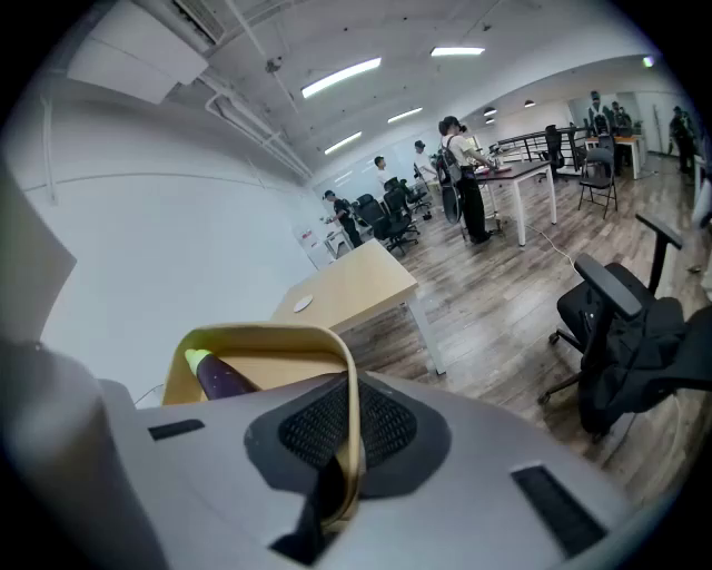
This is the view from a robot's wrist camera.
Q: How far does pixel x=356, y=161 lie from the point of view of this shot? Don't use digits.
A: four hundred twenty-three centimetres
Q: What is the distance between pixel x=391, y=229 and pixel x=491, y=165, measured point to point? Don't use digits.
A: one hundred sixty-four centimetres
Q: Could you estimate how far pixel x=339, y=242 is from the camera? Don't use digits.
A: five hundred seventy-nine centimetres
